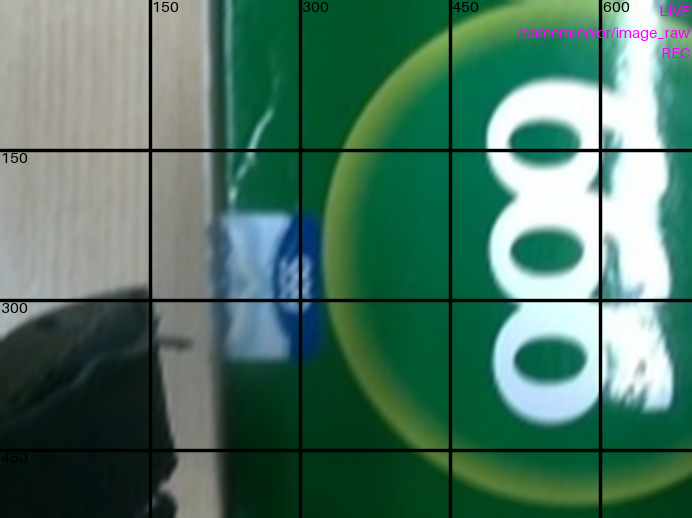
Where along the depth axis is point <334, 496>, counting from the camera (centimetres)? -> 8.2 centimetres
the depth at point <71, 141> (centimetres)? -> 17.0 centimetres
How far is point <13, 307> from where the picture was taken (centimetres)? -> 17.1 centimetres
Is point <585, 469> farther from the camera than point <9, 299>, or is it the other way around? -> point <9, 299>
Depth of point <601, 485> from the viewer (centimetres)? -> 8.6 centimetres
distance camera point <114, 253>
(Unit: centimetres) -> 16.9 centimetres
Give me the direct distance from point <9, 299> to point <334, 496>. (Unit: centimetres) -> 10.9 centimetres
